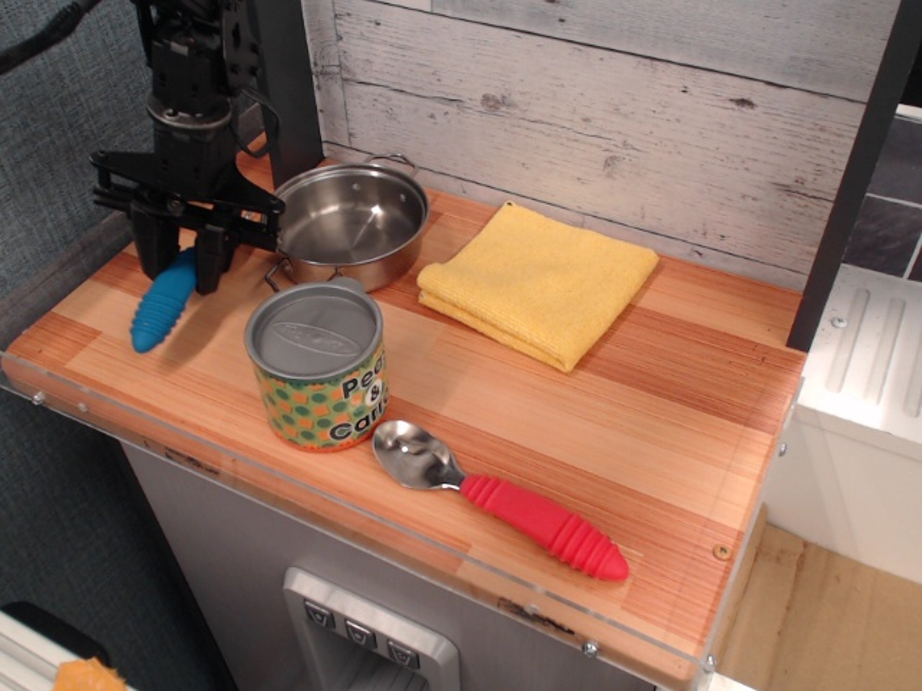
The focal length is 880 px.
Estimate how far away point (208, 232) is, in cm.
46.5
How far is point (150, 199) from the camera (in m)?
0.47
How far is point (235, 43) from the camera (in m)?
0.41
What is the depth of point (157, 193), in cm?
47.1
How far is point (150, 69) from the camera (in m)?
0.42
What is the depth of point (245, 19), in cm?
40.8
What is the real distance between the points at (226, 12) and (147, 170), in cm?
11.3
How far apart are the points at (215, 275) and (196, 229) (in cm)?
2.7
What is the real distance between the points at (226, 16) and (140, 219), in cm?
13.0
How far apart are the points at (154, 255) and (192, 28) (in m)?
0.13
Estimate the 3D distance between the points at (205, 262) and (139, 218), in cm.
4.1
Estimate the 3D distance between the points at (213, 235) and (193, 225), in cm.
1.8
